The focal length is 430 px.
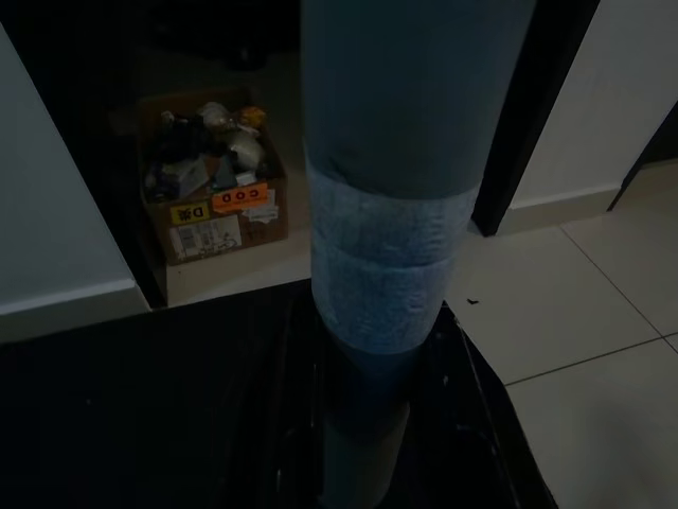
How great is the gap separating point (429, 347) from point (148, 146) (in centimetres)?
104.3

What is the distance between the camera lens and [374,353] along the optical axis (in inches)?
2.82

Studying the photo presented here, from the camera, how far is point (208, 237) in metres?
0.94

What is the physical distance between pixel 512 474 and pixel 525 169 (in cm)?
97.5

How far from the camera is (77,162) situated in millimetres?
630

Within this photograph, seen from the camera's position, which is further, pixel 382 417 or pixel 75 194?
pixel 75 194

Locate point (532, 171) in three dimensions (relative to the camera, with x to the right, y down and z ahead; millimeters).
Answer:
(417, -179, 947)

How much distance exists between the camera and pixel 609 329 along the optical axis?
912 millimetres

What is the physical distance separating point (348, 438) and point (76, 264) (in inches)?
32.82

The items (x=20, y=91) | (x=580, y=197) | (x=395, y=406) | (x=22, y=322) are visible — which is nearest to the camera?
(x=395, y=406)

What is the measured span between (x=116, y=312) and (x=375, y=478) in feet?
2.90

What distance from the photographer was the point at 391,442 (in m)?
0.10

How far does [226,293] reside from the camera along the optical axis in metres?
0.92

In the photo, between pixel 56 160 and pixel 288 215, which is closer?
pixel 56 160

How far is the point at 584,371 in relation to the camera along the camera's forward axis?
851 millimetres

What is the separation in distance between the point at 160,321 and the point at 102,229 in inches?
9.00

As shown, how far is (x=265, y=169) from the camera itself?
3.336 ft

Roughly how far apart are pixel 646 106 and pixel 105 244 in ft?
3.66

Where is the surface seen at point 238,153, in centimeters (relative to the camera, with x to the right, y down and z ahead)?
(-24.0, -23.0, 99.7)

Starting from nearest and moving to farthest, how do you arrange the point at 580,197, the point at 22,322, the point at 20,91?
the point at 20,91 → the point at 22,322 → the point at 580,197

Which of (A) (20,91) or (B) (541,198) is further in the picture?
(B) (541,198)

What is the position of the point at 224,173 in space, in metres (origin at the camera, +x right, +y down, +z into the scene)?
(-0.263, -0.176, 0.956)

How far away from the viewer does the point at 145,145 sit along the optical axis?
0.98m
